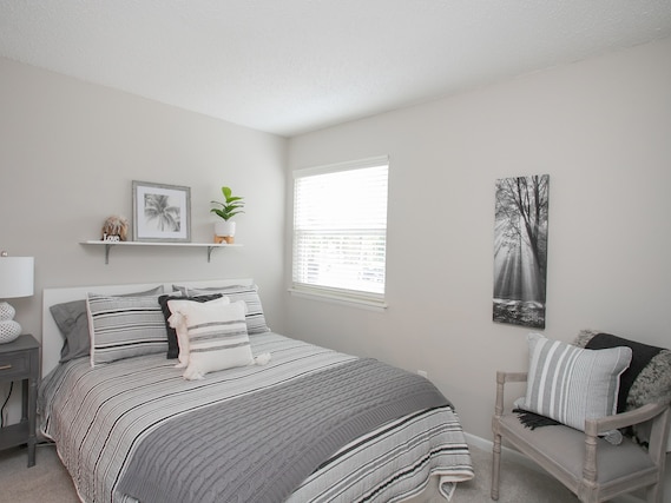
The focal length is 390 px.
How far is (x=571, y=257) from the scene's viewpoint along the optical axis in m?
2.36

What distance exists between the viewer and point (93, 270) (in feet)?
9.30

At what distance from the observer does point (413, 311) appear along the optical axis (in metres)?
3.10

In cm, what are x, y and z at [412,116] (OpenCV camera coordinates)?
(61, -109, 310)

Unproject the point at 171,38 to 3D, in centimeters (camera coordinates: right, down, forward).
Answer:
(-91, -119, 213)

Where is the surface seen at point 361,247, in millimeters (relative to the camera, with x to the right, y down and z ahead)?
(233, -32, 3492)

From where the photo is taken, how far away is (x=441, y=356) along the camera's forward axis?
2.93 metres

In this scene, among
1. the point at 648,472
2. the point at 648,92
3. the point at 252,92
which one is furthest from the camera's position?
the point at 252,92

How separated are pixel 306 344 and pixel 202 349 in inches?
35.2

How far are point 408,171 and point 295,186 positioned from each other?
138cm

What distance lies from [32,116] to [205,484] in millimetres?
2618

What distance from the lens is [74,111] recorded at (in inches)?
106

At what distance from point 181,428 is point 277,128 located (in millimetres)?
2940

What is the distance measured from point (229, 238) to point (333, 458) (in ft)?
7.72

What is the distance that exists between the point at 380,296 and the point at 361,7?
7.15 feet

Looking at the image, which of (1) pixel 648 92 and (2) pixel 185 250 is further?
(2) pixel 185 250

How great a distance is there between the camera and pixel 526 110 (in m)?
2.54

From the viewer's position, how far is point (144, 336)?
253 centimetres

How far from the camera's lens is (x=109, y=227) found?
282cm

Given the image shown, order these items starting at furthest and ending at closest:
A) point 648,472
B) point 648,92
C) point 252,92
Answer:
1. point 252,92
2. point 648,92
3. point 648,472

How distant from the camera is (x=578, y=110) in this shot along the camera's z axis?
92.1 inches

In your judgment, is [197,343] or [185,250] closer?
[197,343]

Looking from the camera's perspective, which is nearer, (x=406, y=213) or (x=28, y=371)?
(x=28, y=371)
